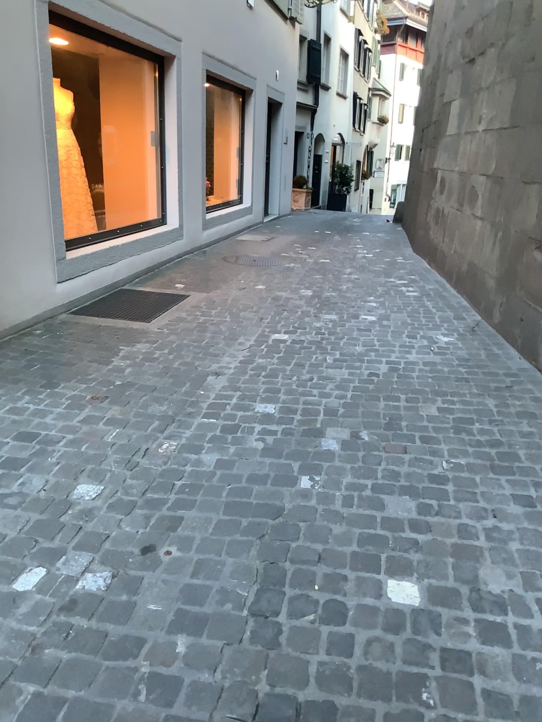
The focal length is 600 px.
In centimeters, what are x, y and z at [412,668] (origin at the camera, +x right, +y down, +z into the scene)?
(35, 78, 148)

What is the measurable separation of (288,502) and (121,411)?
1077 millimetres

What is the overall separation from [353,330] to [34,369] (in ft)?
6.87

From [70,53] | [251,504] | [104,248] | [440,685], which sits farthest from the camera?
[104,248]

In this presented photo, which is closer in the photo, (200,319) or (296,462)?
(296,462)

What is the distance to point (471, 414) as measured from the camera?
2.86 m

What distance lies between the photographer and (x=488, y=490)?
7.31 ft

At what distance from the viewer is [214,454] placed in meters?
2.54

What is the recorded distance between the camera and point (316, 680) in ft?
4.76

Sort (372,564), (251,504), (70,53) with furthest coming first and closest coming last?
1. (70,53)
2. (251,504)
3. (372,564)

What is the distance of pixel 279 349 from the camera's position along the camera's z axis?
3.79m

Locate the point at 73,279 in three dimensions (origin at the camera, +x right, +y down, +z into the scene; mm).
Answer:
(-1471, -554, 4492)

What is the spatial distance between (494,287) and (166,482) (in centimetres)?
308

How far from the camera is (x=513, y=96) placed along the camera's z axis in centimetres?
427

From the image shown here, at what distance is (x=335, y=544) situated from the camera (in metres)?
1.94

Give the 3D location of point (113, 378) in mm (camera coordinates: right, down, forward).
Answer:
(-856, 136, 3273)

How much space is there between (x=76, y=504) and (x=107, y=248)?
3214 mm

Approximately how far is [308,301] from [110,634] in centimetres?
363

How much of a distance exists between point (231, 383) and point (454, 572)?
1718 millimetres

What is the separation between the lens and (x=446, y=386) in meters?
3.19

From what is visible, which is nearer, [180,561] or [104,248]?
[180,561]

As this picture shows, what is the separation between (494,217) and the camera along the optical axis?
4535mm
